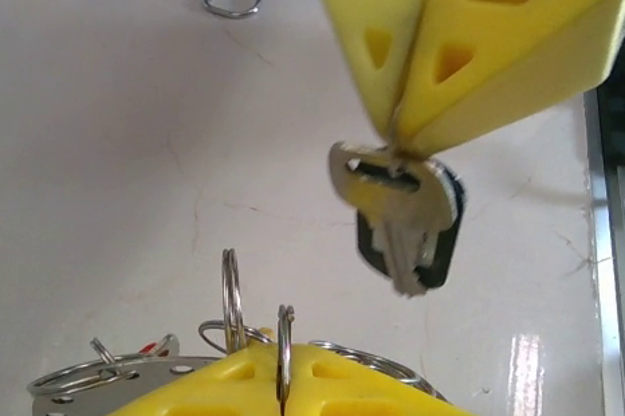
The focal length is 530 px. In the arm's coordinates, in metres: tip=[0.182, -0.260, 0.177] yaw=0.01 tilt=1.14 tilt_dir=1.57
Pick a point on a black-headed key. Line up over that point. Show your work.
Black-headed key: at (400, 216)
Spot straight below the gripper: below the picture
Error right in the picture: about 0.021 m
Error up in the picture: about 0.024 m
Picture right, in the arm's axes = (cos(yaw), sin(yaw)) = (cos(0.01), sin(0.01)) = (1.000, 0.010)
Picture up, in the arm's axes = (-sin(yaw), cos(yaw)) = (-0.010, 1.000)
Move = error right * picture right + error up * picture up = 0.021 * (1.000, 0.010) + 0.024 * (-0.010, 1.000) = (0.021, 0.024) m
Target = tip + move = (0.182, -0.260) + (0.021, 0.024) = (0.203, -0.236) m
Length of the move = sqrt(0.021^2 + 0.024^2) = 0.032 m
Lined up before moving (within 0.02 m)? 0.032 >= 0.02, so no
